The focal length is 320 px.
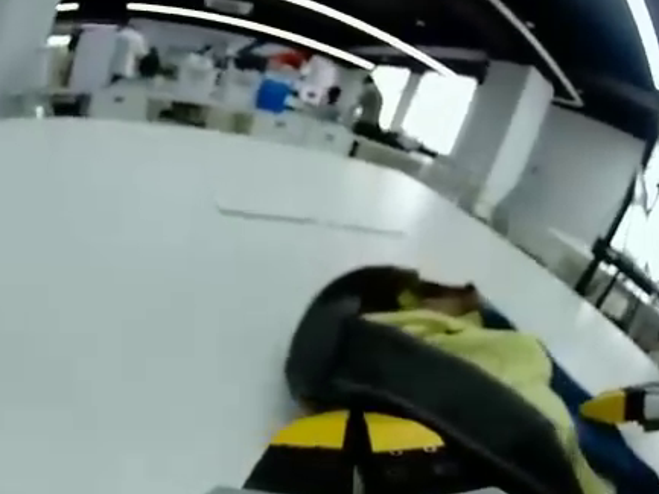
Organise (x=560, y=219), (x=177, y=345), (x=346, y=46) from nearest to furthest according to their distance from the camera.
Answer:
(x=177, y=345)
(x=560, y=219)
(x=346, y=46)

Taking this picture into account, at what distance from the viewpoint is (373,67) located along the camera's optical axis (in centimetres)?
581.6

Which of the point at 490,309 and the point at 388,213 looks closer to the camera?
the point at 490,309

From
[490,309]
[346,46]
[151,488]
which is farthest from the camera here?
[346,46]

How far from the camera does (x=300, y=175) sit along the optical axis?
0.630 meters

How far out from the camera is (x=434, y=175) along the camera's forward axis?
8.263 ft

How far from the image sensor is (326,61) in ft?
17.646

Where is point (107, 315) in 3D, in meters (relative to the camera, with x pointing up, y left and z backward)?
(-0.040, 0.144, -0.169)

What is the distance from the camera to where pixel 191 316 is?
0.198 m

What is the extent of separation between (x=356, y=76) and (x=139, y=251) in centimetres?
629.4

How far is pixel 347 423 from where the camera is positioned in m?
0.100

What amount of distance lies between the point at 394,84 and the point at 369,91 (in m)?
1.313

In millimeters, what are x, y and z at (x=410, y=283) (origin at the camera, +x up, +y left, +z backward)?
(-30, -68, -265)

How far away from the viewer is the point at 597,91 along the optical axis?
293.9 cm

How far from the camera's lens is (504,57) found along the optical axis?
3.700 meters

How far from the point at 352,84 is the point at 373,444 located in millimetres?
6030

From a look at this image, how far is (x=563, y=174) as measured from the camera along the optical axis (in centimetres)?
373.0

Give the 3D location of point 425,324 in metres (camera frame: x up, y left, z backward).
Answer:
(-0.061, -0.076, -0.242)

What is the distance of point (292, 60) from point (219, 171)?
18.892 feet

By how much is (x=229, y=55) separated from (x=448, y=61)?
12.553 ft

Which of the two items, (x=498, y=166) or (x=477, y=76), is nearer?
(x=498, y=166)

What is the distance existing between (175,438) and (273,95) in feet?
7.971

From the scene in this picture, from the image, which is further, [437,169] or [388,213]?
[437,169]
